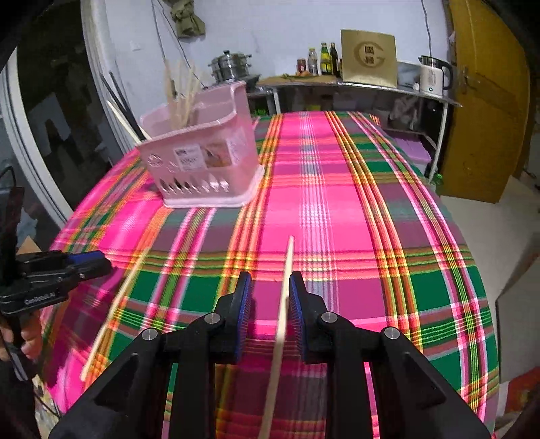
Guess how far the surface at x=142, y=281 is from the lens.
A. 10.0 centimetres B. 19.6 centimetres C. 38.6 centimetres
B.
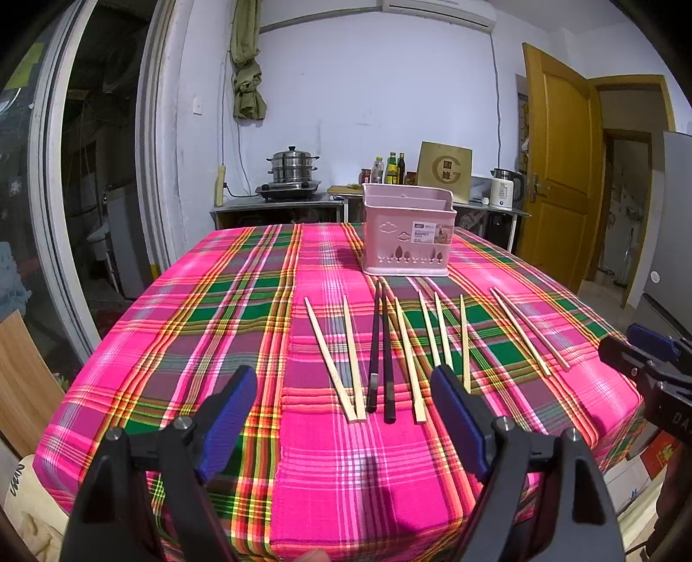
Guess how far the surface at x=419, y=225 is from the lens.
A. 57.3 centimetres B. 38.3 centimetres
B.
